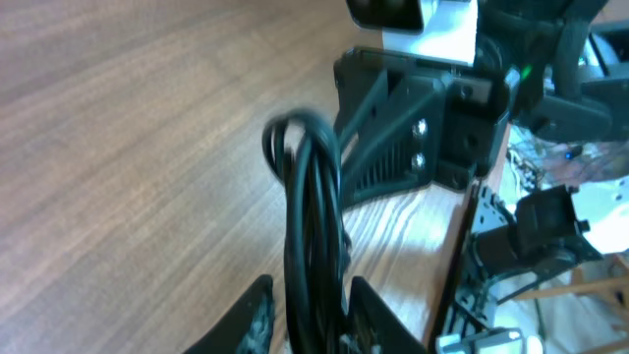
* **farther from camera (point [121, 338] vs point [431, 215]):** point [431, 215]
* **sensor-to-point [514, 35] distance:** 7.5 inches
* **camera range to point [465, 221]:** 20.3 inches
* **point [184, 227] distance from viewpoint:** 12.5 inches
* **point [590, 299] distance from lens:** 77.7 inches
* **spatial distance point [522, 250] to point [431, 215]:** 5.1 inches
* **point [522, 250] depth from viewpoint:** 15.0 inches
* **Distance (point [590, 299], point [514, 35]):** 100.1 inches
